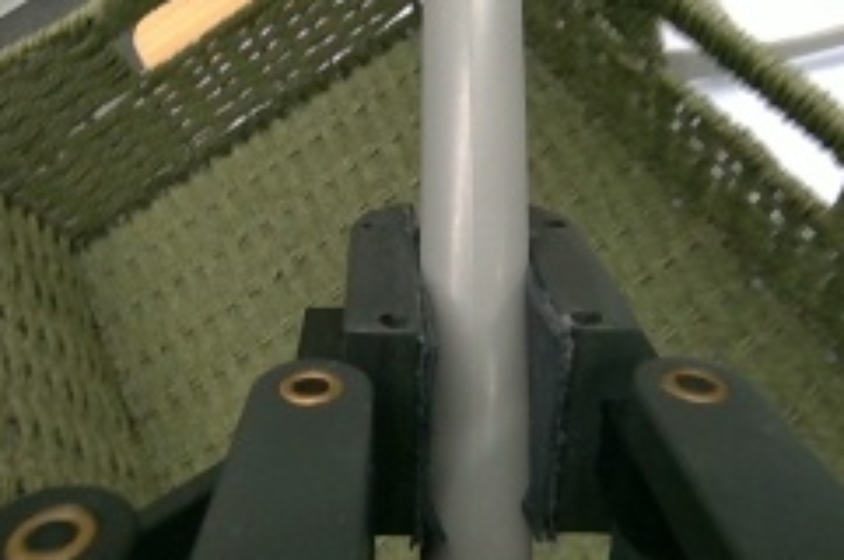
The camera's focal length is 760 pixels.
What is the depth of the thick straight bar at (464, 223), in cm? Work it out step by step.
True size: about 1.3 cm
Edge pixels: (423, 224), (528, 223)
Apparent size = sqrt((528 - 423)^2 + (224 - 223)^2) = 105 px
Distance from the camera = focal length * true size / apparent size = 760 * 1.3 / 105 = 9.4 cm
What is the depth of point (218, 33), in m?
0.35
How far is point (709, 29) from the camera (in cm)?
21.9
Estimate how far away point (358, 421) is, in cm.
6.8
